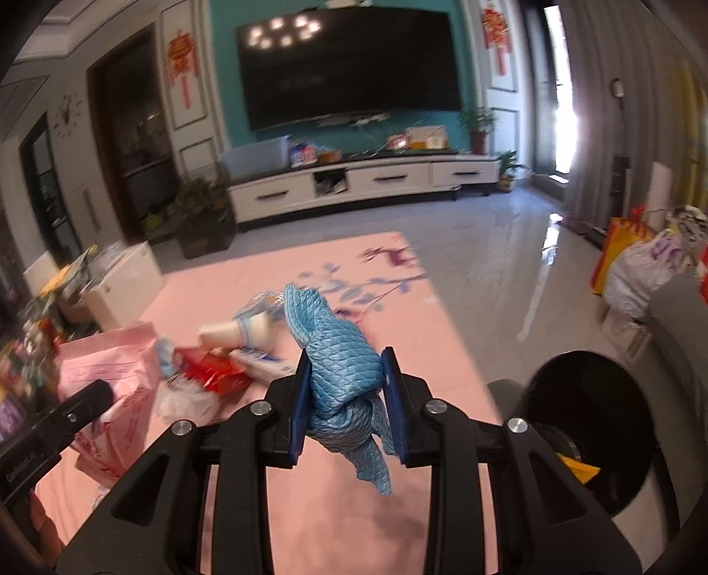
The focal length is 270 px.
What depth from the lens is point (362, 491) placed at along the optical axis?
0.637 ft

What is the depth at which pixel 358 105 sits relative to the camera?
1.713 m

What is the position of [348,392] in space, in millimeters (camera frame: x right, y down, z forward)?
(-1, 39, 95)

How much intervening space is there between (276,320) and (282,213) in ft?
5.473

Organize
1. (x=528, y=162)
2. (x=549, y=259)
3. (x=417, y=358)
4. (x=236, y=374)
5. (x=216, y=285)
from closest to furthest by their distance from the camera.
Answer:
(x=236, y=374) → (x=417, y=358) → (x=216, y=285) → (x=549, y=259) → (x=528, y=162)

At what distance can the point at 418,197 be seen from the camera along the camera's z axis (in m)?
1.953

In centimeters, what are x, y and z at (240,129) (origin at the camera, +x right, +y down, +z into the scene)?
(-86.6, -123.5, 175.0)

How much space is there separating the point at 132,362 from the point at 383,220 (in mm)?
1735

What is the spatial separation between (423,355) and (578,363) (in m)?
0.221

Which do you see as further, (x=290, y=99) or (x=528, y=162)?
(x=528, y=162)

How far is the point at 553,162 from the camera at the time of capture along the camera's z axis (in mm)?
2009

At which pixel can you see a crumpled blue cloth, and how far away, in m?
(341, 354), 0.104 m

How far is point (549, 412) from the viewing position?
306mm

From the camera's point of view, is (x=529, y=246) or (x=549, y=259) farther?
(x=529, y=246)

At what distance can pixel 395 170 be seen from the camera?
1.797 meters

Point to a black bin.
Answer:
(589, 425)

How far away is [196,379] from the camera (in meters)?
0.262

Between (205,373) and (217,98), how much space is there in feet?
7.312

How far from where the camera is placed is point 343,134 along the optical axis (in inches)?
72.95
